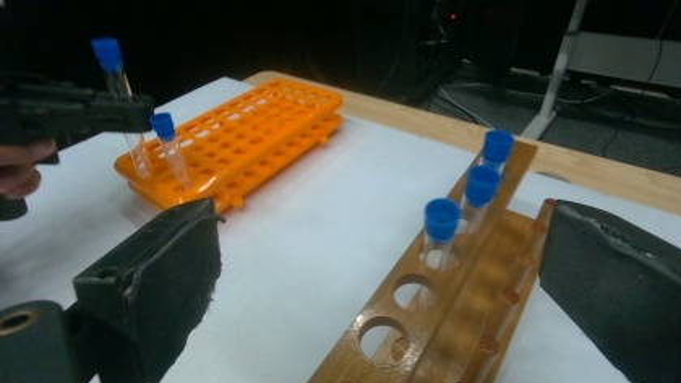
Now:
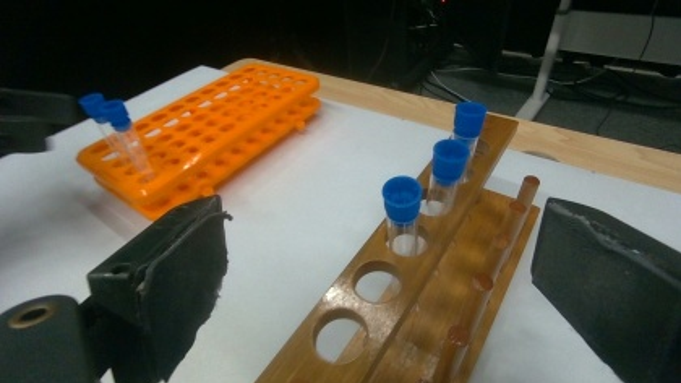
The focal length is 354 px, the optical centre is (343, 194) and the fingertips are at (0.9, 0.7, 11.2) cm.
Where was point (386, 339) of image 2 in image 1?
[427, 344]
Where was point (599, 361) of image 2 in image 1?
[610, 366]
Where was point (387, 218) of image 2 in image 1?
[425, 235]
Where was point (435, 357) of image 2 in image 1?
[459, 366]
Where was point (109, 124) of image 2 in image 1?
[155, 133]
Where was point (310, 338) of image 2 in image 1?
[356, 342]
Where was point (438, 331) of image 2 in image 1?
[462, 341]
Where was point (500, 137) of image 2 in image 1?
[521, 161]
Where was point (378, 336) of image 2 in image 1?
[419, 342]
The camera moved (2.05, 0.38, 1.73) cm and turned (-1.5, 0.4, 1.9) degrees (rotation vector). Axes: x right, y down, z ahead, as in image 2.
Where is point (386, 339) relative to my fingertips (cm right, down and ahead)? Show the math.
Same point in image 1: (427, 344)
Lens distortion: small
Corrected for the turn = (427, 344) rotated by (1.5, -0.4, -1.9) degrees = (428, 330)
Shift in x = 428 - 386 = 42 px
Pixels from centre = 428 - 343 = 85 px
Depth = (focal length · move right - pixels from centre · move ahead) / shift = (354 · 2.05 - 85 · 1.73) / 42 = (725.7 - 147.05) / 42 = 578.65 / 42 = 13.8 cm
Right of the camera = (x - centre x) · depth / focal length = (386 - 343) · 13.8 / 354 = 1.7 cm
Down from the camera = (y - centre y) · depth / focal length = (339 - 194) · 13.8 / 354 = 5.7 cm
Offset = (right, down, depth) - fingertips = (1.7, 5.7, 13.8) - (0.9, 0.7, 11.2) = (0.8, 5.0, 2.6) cm
Is that point where the fingertips would close? no
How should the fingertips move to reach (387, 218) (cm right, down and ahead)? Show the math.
Same point in image 1: (425, 235)
Lens distortion: small
Corrected for the turn = (425, 235) rotated by (1.5, -0.4, -1.9) degrees = (423, 223)
Shift in x = 423 - 387 = 36 px
Pixels from centre = 423 - 343 = 80 px
Depth = (focal length · move right - pixels from centre · move ahead) / shift = (354 · 2.05 - 80 · 1.73) / 36 = (725.7 - 138.4) / 36 = 587.3 / 36 = 16.3 cm
Right of the camera = (x - centre x) · depth / focal length = (387 - 343) · 16.3 / 354 = 2.0 cm
Down from the camera = (y - centre y) · depth / focal length = (218 - 194) · 16.3 / 354 = 1.1 cm
Offset = (right, down, depth) - fingertips = (2.0, 1.1, 16.3) - (0.9, 0.7, 11.2) = (1.1, 0.4, 5.1) cm
Is that point where the fingertips would close? no
